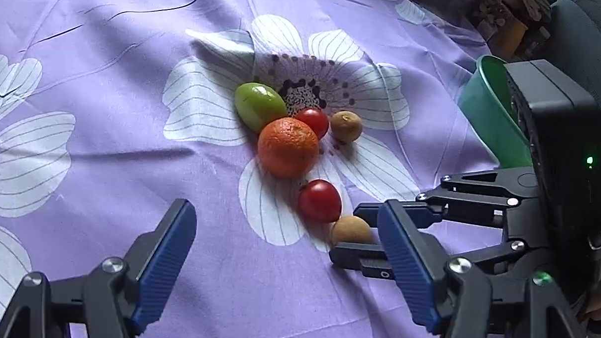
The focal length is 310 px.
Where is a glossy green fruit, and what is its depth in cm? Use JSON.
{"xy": [258, 106], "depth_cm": 22.0}
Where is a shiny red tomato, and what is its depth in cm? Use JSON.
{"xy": [319, 198], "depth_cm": 19.0}
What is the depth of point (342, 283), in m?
0.162
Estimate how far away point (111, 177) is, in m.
0.157
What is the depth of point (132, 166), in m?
0.162
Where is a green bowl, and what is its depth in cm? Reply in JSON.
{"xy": [485, 101], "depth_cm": 27.4}
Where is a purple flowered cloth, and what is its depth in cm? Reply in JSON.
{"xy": [73, 103], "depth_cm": 18.2}
